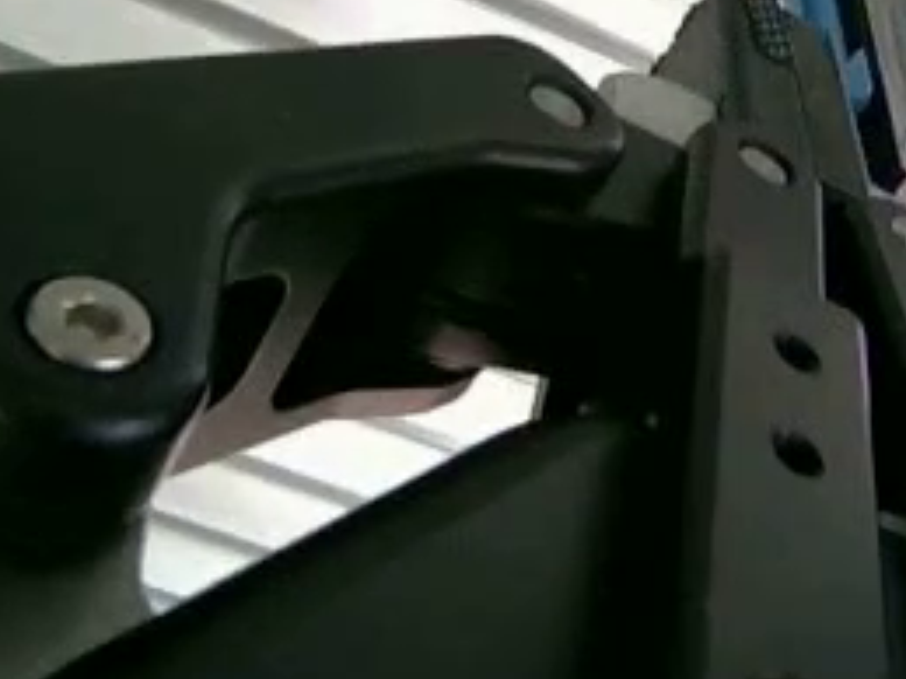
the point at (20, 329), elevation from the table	28.1 cm.
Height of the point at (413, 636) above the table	29.0 cm.
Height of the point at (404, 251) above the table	25.0 cm.
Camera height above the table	33.5 cm.
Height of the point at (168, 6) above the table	0.0 cm.
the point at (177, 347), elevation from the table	27.8 cm.
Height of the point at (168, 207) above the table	26.7 cm.
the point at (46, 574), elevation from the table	28.7 cm.
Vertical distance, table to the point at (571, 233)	24.5 cm.
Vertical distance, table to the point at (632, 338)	24.8 cm.
